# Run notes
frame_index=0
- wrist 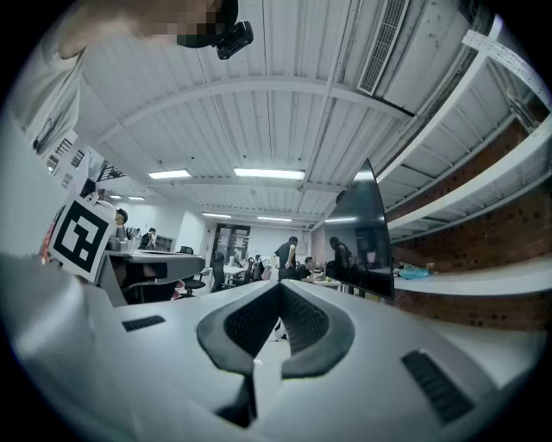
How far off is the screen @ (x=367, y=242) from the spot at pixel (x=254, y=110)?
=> 1.90m
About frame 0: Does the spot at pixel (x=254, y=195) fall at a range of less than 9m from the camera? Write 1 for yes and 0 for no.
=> 1
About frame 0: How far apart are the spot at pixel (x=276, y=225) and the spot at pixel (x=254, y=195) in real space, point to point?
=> 1.67m
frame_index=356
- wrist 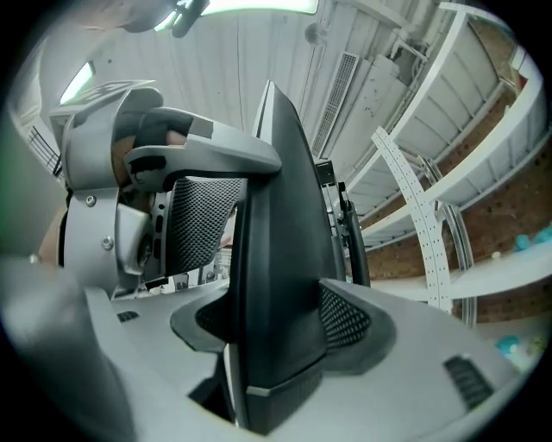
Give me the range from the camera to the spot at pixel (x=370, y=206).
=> 1.35m
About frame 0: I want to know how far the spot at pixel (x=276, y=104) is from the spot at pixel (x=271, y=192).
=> 2.29m
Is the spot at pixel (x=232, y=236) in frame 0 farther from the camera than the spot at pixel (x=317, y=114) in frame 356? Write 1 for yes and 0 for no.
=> 1
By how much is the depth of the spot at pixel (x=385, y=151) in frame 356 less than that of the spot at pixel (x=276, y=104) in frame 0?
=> 0.69m
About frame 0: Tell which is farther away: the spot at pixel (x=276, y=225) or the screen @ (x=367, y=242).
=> The spot at pixel (x=276, y=225)
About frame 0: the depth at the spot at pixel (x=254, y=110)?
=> 1.39m
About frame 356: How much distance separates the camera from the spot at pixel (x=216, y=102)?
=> 1.16m
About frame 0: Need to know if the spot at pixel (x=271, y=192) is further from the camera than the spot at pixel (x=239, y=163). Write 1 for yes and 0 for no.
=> 1
